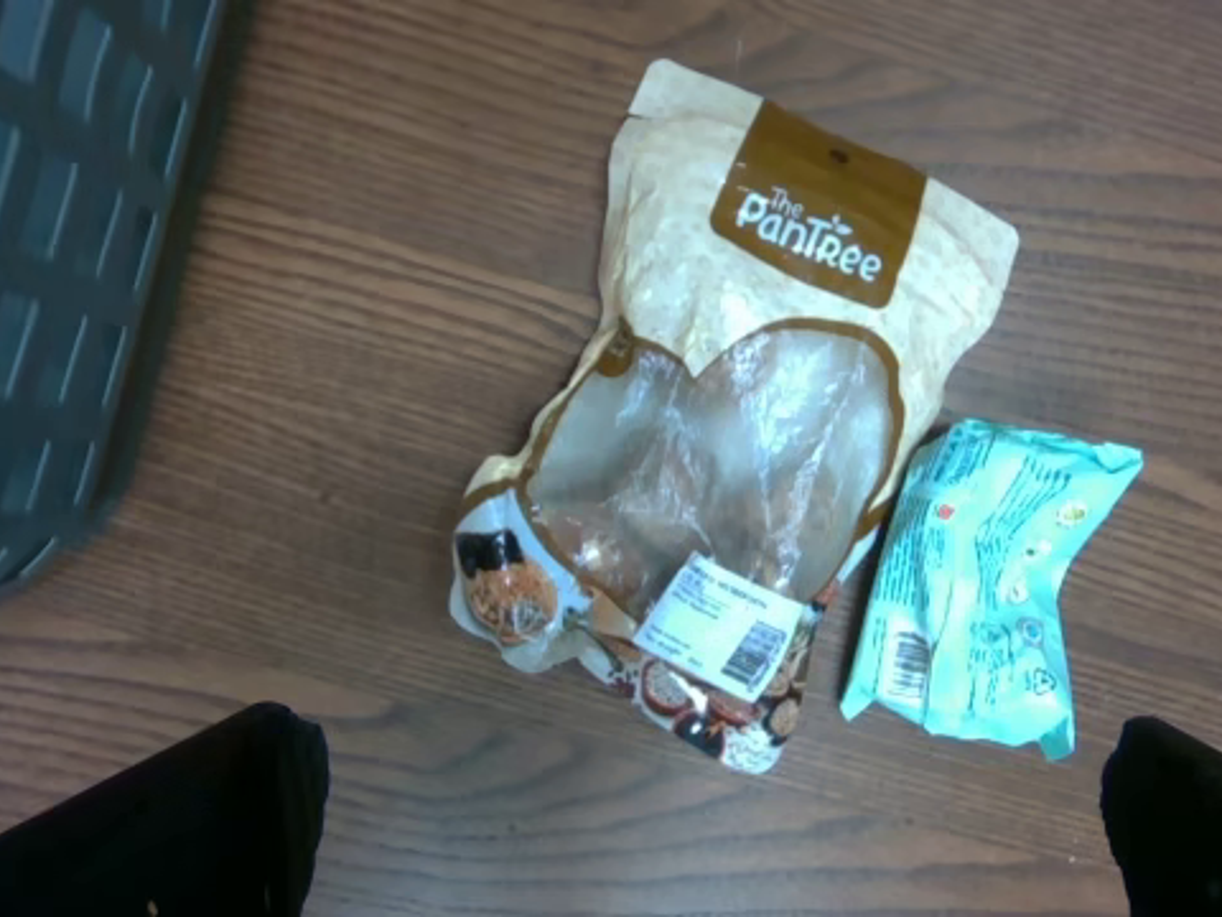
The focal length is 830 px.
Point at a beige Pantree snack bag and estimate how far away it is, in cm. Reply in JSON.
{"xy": [770, 383], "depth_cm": 28.0}
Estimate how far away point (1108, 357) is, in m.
0.33
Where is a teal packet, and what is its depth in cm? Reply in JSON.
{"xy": [991, 584], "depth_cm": 29.1}
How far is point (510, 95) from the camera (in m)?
0.31
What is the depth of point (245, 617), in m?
0.30
